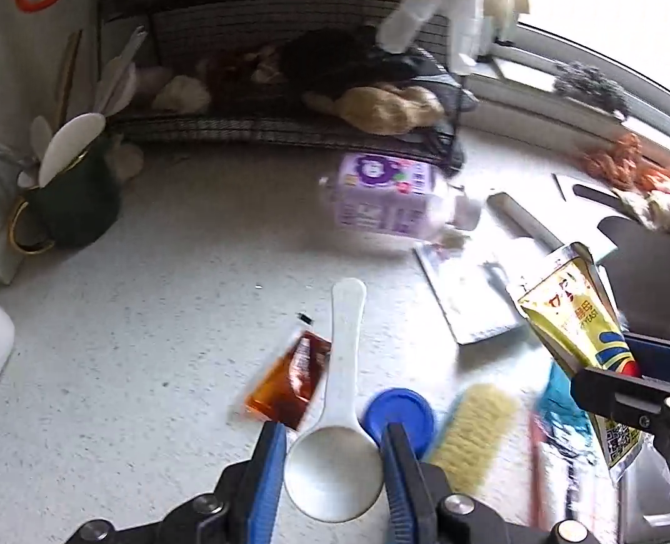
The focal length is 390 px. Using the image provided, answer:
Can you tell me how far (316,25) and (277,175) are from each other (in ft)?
0.574

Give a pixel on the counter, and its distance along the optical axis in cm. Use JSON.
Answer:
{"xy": [125, 300], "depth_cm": 27.4}

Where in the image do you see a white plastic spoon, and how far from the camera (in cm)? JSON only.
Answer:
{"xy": [338, 449], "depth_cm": 11.1}

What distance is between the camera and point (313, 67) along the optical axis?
1.092 ft

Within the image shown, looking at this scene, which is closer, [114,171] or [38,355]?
[38,355]

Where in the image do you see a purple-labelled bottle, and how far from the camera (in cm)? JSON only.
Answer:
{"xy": [387, 200], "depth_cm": 28.2}

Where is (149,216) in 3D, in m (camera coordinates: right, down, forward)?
(-0.177, -0.059, 0.336)

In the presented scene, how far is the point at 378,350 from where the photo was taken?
25.1 centimetres

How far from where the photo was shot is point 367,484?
0.349 feet

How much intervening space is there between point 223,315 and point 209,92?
9.49 inches

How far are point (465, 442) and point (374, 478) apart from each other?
0.335 ft

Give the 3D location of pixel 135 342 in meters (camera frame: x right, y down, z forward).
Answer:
(-0.147, 0.048, 0.250)

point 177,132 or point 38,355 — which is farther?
point 177,132

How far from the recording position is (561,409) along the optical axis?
21.4 cm

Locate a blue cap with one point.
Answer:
(400, 415)

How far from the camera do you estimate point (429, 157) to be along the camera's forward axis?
358mm

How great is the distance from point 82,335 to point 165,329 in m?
0.077

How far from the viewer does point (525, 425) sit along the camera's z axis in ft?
0.708

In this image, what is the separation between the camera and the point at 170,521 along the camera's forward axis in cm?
6.2

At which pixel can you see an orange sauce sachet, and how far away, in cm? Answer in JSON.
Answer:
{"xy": [287, 386], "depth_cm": 22.6}

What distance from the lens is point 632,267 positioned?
1.027 feet
